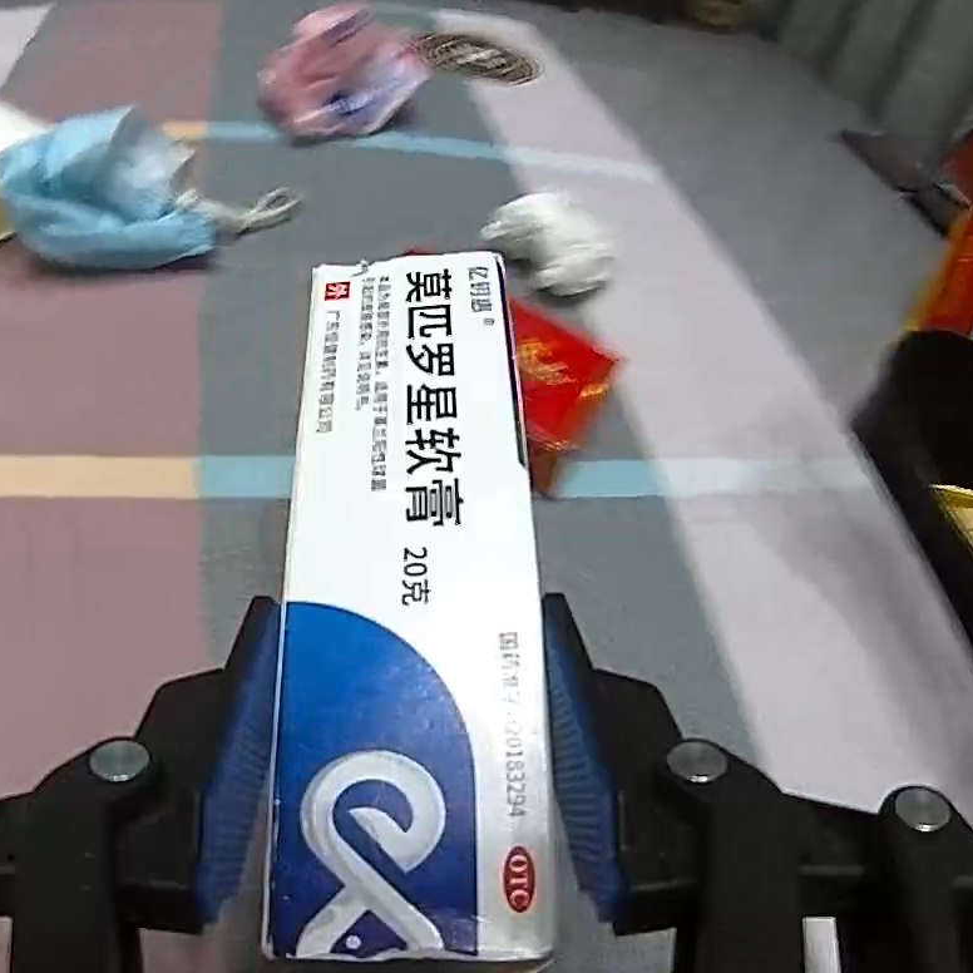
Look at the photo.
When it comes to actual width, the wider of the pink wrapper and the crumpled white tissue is the pink wrapper.
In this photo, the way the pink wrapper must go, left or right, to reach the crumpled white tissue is right.
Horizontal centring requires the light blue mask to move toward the right.
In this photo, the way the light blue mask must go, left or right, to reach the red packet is right.
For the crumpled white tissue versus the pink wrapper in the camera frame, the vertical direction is down.
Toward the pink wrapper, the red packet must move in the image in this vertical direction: up.
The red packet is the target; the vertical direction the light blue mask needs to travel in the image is down.
